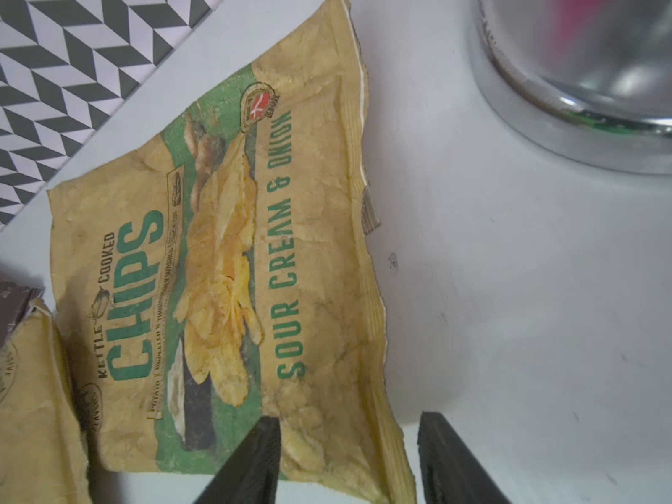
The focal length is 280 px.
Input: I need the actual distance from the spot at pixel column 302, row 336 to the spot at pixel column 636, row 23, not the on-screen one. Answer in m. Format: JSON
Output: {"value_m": 0.156}
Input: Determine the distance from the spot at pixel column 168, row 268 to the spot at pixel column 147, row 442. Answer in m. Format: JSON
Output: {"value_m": 0.096}
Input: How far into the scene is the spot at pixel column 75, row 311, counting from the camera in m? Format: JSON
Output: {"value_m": 0.214}
